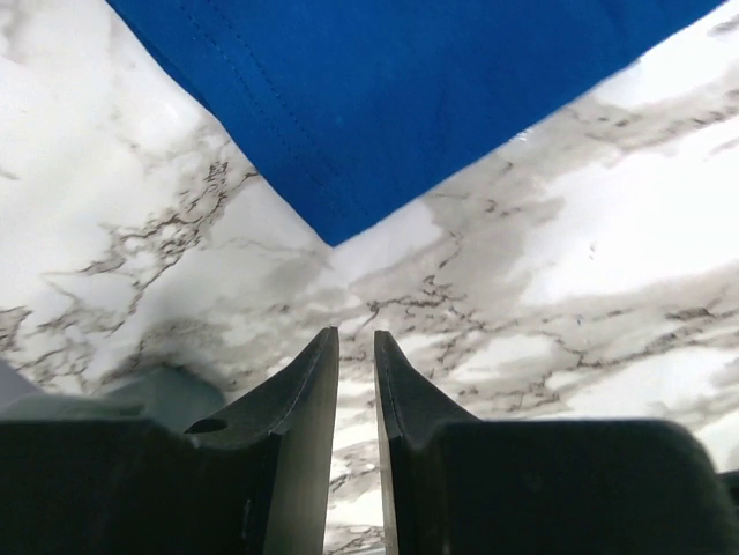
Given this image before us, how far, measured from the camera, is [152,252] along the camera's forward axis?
173 millimetres

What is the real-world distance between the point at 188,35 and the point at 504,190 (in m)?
0.103

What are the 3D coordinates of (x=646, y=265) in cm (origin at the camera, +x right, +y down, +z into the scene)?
(9.4, -0.6, 15.4)

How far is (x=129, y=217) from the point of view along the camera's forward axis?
16.5 centimetres

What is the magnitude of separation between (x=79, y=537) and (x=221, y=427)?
0.044 meters

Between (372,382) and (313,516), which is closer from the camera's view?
(313,516)

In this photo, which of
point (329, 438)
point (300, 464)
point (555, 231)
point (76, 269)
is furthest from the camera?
point (76, 269)

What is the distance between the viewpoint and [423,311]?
175 millimetres

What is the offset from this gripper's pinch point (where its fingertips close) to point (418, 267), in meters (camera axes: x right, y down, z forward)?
(0.023, -0.024, 0.015)

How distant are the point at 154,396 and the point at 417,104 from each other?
15.4 cm

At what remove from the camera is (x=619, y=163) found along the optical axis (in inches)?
5.37

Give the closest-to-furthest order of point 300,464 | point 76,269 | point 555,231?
1. point 300,464
2. point 555,231
3. point 76,269

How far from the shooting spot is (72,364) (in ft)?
0.702

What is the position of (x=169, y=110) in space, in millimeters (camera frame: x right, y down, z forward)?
(-64, -54, 142)

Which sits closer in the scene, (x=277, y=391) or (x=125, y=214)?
(x=277, y=391)

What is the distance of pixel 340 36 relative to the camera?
0.121 metres

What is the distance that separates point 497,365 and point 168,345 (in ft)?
0.469

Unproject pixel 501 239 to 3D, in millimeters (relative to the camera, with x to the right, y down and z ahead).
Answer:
(44, -15, 155)

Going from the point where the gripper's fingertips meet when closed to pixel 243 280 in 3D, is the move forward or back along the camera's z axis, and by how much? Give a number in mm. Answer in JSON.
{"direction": "forward", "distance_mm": 27}

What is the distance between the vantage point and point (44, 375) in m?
0.221

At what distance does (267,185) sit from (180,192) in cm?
3.2

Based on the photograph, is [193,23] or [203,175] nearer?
[193,23]

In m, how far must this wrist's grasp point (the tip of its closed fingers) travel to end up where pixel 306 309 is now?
0.038

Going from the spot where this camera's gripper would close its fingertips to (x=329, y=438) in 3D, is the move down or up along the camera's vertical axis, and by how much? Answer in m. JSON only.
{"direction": "down", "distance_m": 0.023}

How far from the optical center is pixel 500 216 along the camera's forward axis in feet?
0.492

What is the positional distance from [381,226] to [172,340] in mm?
109

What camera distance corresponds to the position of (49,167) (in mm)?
157
